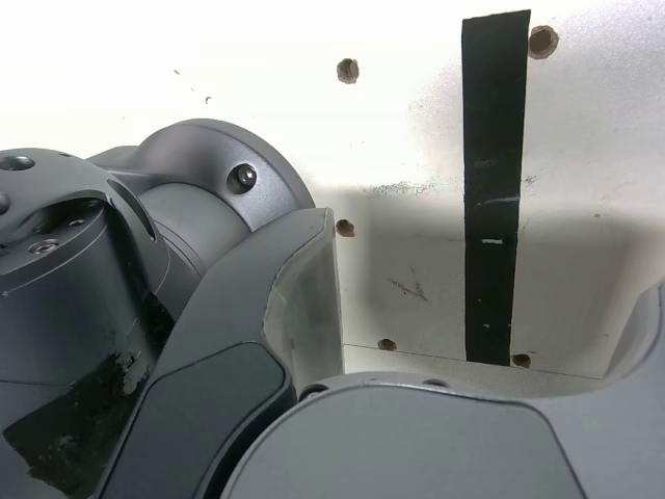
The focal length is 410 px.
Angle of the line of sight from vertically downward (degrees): 37 degrees
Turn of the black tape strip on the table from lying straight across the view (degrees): 80 degrees
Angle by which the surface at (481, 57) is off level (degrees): 1 degree
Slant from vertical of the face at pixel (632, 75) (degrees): 90 degrees
